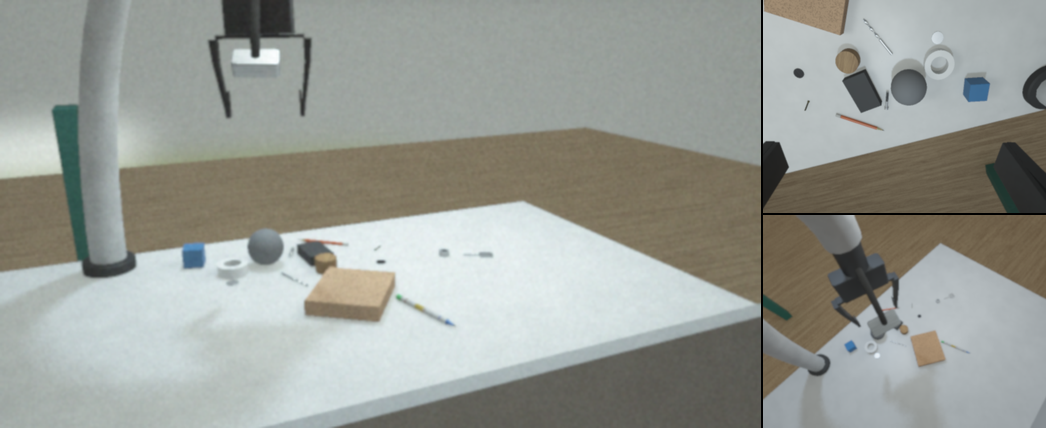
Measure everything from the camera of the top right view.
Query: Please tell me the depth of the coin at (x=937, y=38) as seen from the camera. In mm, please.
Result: About 332 millimetres.
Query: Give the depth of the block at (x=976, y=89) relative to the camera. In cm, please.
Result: 34.5 centimetres or so.
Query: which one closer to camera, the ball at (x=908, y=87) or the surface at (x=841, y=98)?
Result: Pretty sure it's the ball at (x=908, y=87).
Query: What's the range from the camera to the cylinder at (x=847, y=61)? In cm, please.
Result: The depth is 32.3 centimetres.
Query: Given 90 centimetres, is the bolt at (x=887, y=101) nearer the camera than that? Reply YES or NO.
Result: YES
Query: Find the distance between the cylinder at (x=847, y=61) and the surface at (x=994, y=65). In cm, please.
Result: They're about 27.1 centimetres apart.
